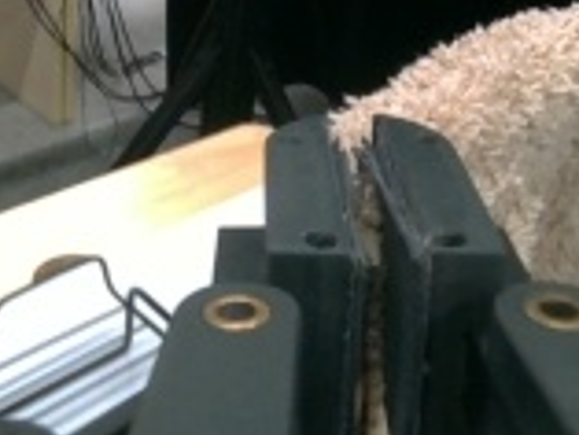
**Question:** Estimate depth: the spot at pixel (x=252, y=94). A rough figure will do.
**Answer:** About 1.6 m.

**Question:** Estimate depth: the spot at pixel (x=175, y=186). A rough figure will do.
**Answer:** About 0.6 m.

**Question:** Estimate depth: the spot at pixel (x=145, y=68). A rough figure will do.
**Answer:** About 2.0 m.

**Question:** Estimate depth: the spot at pixel (x=101, y=108). A rough figure will do.
**Answer:** About 1.9 m.

**Question:** Estimate depth: the spot at pixel (x=392, y=31). A rough figure will do.
**Answer:** About 1.5 m.

**Question:** Estimate depth: the spot at pixel (x=330, y=200). A rough figure will do.
**Answer:** About 0.1 m.

**Question:** Taking 0.1 m as the threshold, is the spot at pixel (x=278, y=333) beyond it from the camera?
**Answer:** No.

